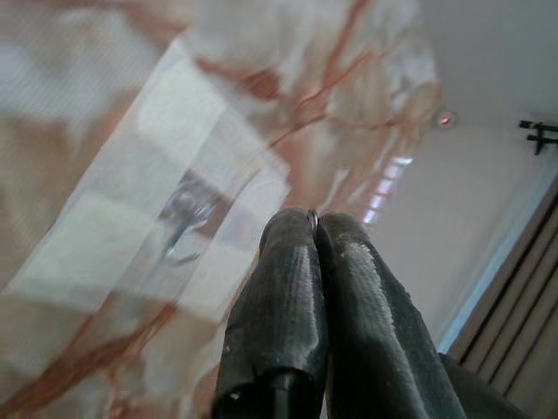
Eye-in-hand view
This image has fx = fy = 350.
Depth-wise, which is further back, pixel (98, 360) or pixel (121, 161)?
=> pixel (98, 360)
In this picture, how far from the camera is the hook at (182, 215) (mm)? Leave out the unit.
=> 167
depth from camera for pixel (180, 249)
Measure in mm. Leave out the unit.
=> 173
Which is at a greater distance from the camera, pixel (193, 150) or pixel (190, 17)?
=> pixel (193, 150)
